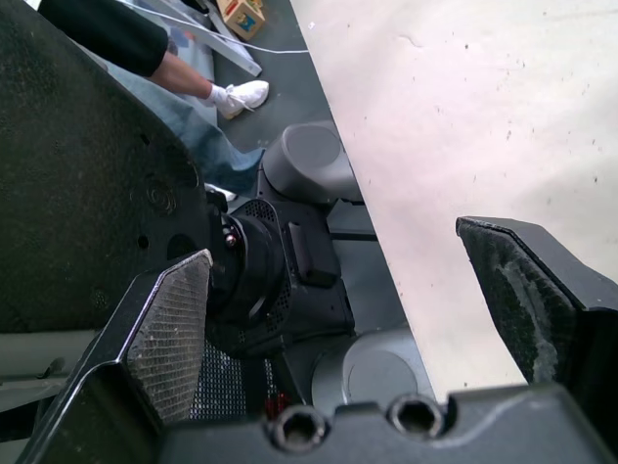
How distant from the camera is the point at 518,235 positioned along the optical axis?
0.258 feet

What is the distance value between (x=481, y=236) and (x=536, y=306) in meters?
0.024

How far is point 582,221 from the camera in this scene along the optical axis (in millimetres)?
135

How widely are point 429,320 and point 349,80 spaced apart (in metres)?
0.141

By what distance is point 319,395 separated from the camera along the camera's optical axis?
30.0 cm

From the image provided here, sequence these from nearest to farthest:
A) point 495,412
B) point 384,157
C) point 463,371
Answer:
point 495,412 → point 463,371 → point 384,157

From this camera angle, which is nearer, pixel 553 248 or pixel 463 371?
pixel 553 248

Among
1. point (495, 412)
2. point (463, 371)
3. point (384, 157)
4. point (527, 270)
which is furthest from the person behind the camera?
point (384, 157)

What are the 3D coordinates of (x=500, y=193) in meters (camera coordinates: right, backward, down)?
(0.077, -0.154, -0.015)

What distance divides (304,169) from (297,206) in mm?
44

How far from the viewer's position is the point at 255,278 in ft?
1.048

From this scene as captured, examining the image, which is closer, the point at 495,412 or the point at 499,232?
the point at 495,412

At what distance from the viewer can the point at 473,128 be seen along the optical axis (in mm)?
169

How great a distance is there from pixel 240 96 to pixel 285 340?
1.378 m

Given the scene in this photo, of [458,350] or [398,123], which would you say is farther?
[398,123]

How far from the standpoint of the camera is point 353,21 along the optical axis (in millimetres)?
234

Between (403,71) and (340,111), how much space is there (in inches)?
1.54

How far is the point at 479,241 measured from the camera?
0.093 metres

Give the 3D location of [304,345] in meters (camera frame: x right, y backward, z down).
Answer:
(-0.004, -0.355, 0.105)

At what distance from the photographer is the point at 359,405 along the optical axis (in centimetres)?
5.4

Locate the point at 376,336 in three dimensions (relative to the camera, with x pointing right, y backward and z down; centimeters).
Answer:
(5.7, -32.4, 8.8)

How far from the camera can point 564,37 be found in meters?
0.157

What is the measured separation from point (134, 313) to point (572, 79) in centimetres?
17.5
